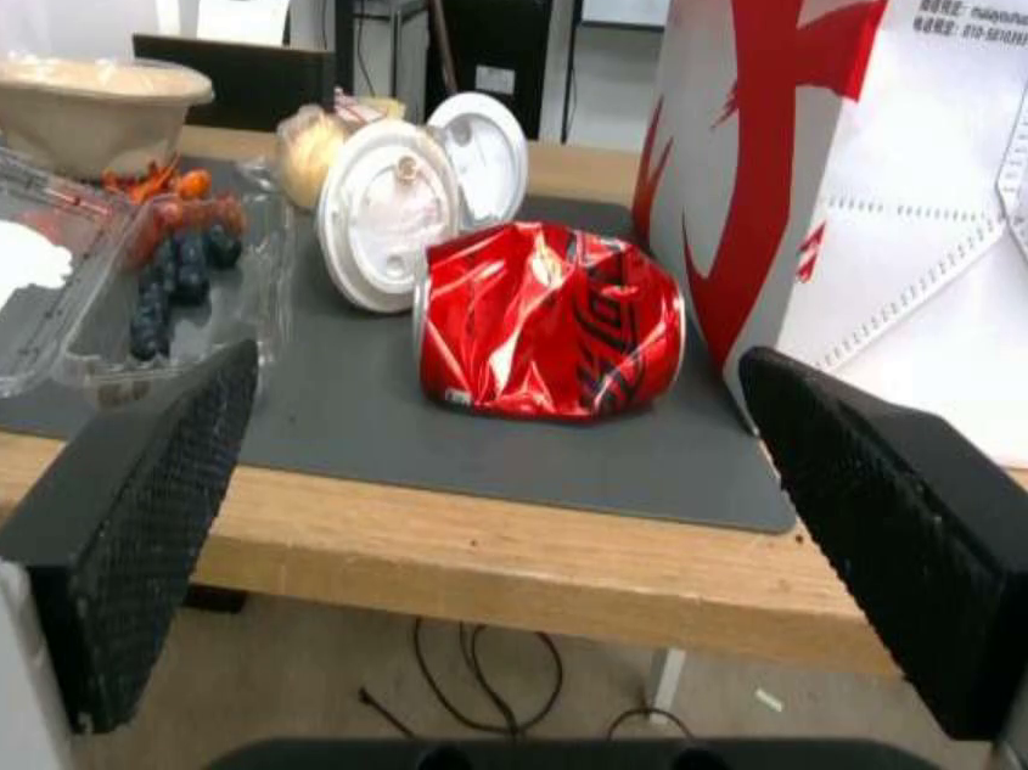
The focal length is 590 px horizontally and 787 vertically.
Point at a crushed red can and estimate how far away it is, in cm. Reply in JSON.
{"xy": [540, 318], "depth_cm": 30.7}
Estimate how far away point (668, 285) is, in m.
0.303
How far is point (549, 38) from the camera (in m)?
2.626
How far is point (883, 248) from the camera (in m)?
0.267
